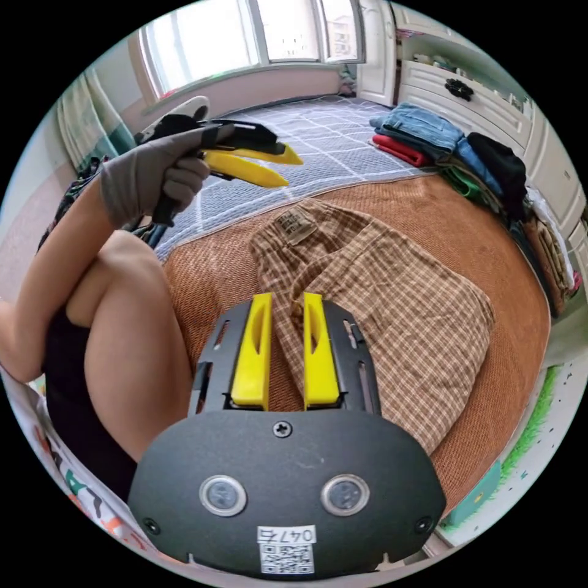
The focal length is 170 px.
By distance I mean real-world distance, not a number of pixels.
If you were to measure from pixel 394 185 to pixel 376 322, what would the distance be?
1.373ft

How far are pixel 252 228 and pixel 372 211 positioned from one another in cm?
25.6

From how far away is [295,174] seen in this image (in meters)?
0.39

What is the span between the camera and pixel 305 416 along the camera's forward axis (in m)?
0.05

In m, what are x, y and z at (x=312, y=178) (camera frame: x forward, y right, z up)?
(0.381, 0.039, 0.314)

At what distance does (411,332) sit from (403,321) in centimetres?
2.0

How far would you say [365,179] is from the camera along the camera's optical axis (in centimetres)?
38.0

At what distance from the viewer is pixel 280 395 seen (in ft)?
0.64

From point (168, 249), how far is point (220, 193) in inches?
8.06

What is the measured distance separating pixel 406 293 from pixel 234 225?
335mm

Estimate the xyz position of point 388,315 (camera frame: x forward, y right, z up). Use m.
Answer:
(0.223, 0.128, -0.021)

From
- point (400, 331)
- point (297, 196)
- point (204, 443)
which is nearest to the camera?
point (204, 443)

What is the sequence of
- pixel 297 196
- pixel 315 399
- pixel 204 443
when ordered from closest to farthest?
pixel 204 443, pixel 315 399, pixel 297 196

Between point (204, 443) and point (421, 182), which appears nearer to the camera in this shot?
point (204, 443)

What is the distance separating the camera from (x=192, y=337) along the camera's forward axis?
230 millimetres

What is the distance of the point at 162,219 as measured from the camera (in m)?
0.16

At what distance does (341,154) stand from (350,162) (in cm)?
7.1

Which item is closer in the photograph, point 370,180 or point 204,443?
point 204,443

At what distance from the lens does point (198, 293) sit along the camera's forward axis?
0.25 m

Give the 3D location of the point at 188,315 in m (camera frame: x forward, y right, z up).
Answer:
(0.241, -0.170, -0.024)

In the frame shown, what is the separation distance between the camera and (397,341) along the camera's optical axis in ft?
0.68

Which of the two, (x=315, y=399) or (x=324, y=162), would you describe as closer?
(x=315, y=399)

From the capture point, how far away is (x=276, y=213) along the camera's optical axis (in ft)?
1.06
